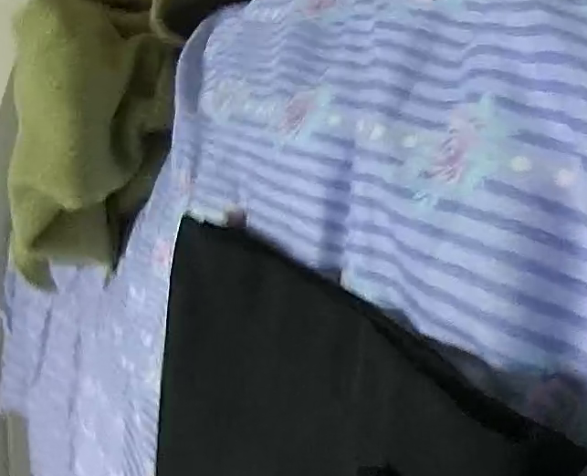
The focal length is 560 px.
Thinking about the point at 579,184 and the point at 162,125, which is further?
the point at 162,125

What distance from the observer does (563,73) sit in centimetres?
10.0

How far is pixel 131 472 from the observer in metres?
0.36

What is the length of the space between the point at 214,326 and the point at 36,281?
0.53m

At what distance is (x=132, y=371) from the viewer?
15.31 inches

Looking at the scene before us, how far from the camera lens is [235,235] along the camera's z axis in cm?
20.1

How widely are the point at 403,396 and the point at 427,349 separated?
0.01m

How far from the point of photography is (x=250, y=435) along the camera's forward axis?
0.17 meters

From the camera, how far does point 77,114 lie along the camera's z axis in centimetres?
41.2

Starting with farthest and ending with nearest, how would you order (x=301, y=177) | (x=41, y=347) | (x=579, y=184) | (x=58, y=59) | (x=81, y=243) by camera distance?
(x=41, y=347)
(x=81, y=243)
(x=58, y=59)
(x=301, y=177)
(x=579, y=184)

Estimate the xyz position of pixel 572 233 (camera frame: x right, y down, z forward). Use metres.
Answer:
(0.048, -0.002, 0.089)

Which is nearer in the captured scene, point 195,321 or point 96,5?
point 195,321

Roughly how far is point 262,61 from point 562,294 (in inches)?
7.58

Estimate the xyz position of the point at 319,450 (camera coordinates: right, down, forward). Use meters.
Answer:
(0.005, 0.053, 0.137)

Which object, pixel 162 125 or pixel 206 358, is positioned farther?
pixel 162 125

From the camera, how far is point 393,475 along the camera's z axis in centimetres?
10.8

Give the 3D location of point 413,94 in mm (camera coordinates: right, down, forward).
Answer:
(30, -38, 143)

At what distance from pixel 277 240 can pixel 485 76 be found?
3.57 inches

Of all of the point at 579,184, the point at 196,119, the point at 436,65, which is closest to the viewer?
the point at 579,184

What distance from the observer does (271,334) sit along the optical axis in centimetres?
16.6

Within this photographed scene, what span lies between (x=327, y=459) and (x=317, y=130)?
0.330ft

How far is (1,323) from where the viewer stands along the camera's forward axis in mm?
1686

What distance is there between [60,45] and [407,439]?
426mm
